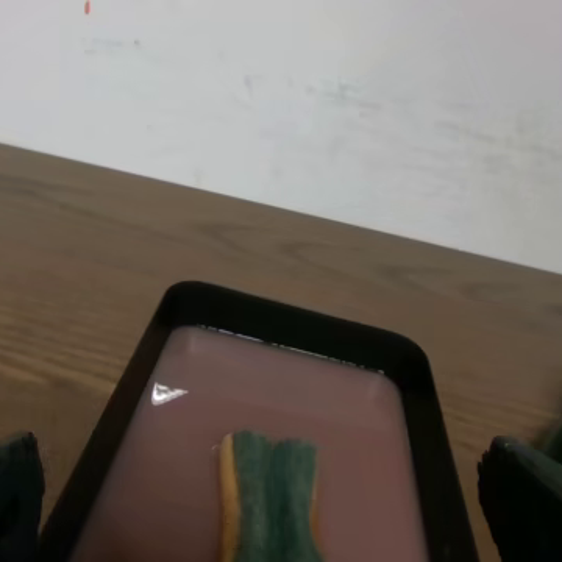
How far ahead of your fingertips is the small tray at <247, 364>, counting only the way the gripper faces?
0.228 m.
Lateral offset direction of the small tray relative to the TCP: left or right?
Left.
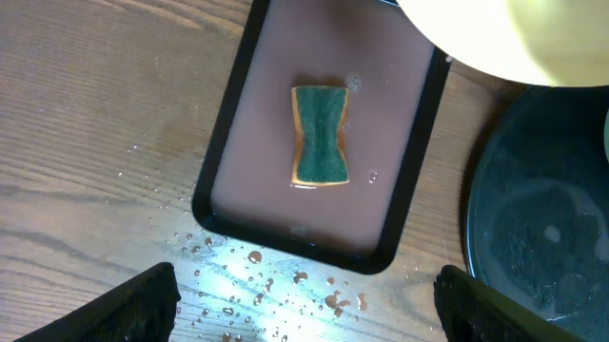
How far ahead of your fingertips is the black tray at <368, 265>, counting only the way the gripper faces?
0.169 m.
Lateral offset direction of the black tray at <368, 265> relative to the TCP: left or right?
Right.
